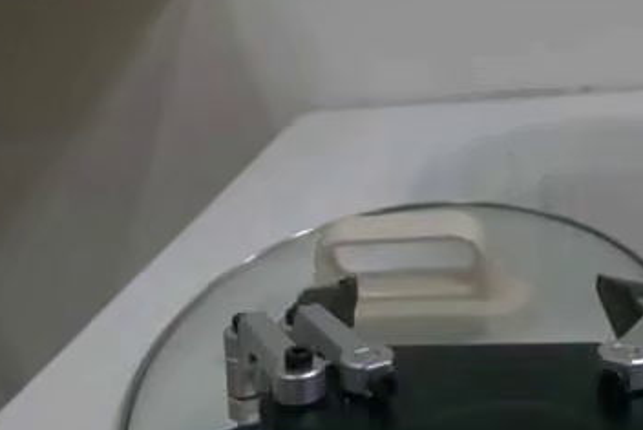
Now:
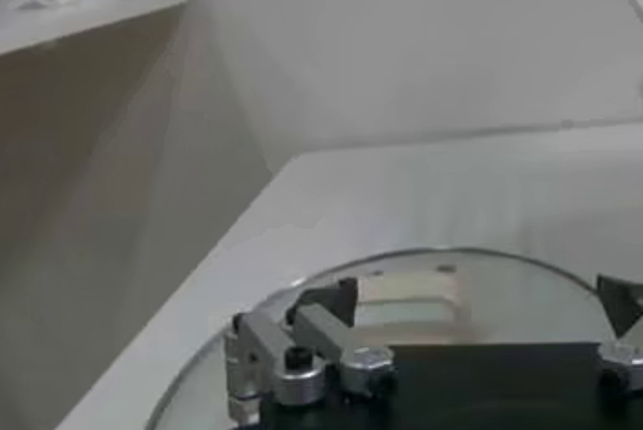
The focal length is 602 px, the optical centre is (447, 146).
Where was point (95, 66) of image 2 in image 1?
[97, 16]
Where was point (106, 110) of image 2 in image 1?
[107, 62]
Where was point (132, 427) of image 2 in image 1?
[119, 371]
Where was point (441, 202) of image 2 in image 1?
[453, 159]
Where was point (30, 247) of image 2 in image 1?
[27, 204]
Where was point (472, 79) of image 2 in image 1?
[488, 39]
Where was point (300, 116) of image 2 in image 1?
[308, 73]
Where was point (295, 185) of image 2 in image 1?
[300, 142]
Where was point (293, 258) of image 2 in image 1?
[296, 210]
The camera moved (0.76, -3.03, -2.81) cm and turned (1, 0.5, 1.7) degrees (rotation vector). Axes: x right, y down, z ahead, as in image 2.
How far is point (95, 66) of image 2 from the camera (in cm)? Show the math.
Same point in image 1: (97, 16)
Lens distortion: small
With the camera's turn undone = (97, 16) rotated by (-1, -0.5, -1.7) degrees = (88, 37)
Shift in y = 37 - 66 = -29 px
Pixels from centre = 37 - 146 = -109 px
Depth = (focal length * move down - pixels from centre * move ahead) / shift = (602 * (-3.03) - (-109) * (-2.81)) / (-29) = (-1824.06 - 306.29) / (-29) = -2130.35 / (-29) = 73.5 cm
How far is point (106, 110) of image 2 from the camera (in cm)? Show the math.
Same point in image 1: (107, 62)
Lens distortion: small
With the camera's turn undone = (107, 62) rotated by (-1, -0.5, -1.7) degrees = (99, 83)
Shift in y = 83 - 110 = -27 px
Pixels from centre = 83 - 146 = -63 px
Depth = (focal length * move down - pixels from centre * move ahead) / shift = (602 * (-3.03) - (-63) * (-2.81)) / (-27) = (-1824.06 - 177.03) / (-27) = -2001.09 / (-27) = 74.1 cm
